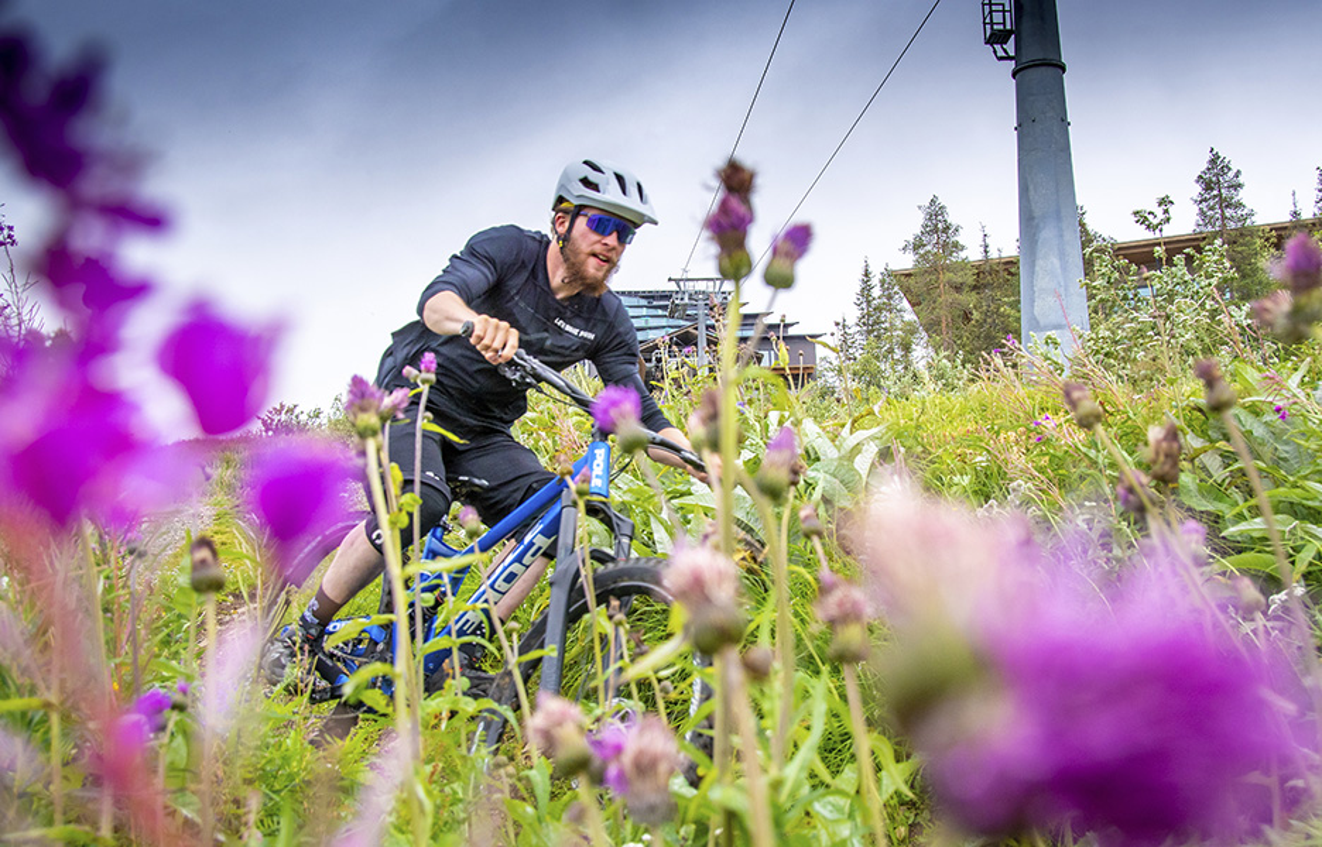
the black t-shirt distance from lens (m):
2.58
proximity winner the spot at <1009, 657> vs the cycling helmet:
spot at <1009, 657>
camera range to the man riding bike at pixel <471, 380> (m):
2.53
depth at the spot at <1222, 466> (m):
1.96
the cycling helmet at pixel <603, 191> distance from the man riding bike at pixel <471, 380> (m):
0.65
